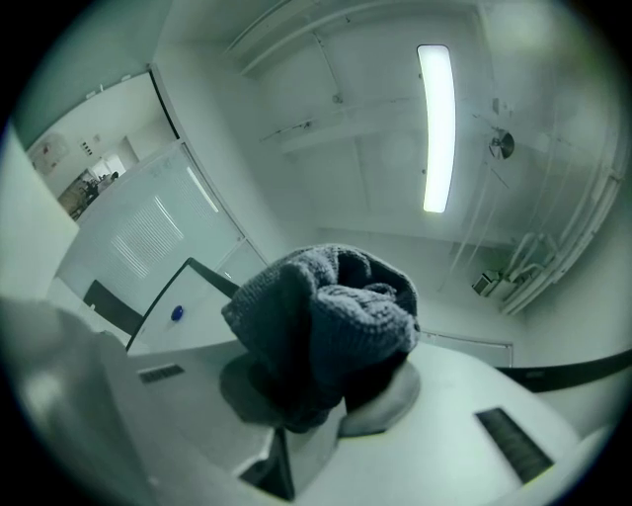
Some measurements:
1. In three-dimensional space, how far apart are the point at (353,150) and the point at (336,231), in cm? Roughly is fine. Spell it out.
one hundred fifty-one centimetres
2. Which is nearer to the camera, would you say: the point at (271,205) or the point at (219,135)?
the point at (219,135)
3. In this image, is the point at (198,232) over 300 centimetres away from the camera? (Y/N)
N
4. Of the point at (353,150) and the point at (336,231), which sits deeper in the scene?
the point at (336,231)
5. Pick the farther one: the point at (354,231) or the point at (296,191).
the point at (354,231)
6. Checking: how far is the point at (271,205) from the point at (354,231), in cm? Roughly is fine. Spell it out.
one hundred fifty-four centimetres
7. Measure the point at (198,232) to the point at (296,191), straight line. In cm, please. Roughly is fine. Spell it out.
one hundred sixty-one centimetres
